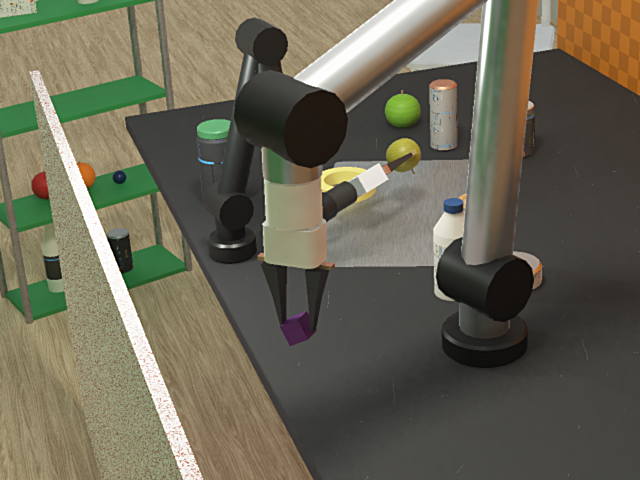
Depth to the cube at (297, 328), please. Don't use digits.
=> one hundred sixty-two centimetres
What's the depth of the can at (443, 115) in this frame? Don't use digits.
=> two hundred fifty-one centimetres
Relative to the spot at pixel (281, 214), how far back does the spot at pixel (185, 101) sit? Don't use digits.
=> three hundred sixty-four centimetres
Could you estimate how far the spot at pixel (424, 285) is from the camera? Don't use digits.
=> two hundred five centimetres
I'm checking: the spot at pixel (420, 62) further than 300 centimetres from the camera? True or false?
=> true
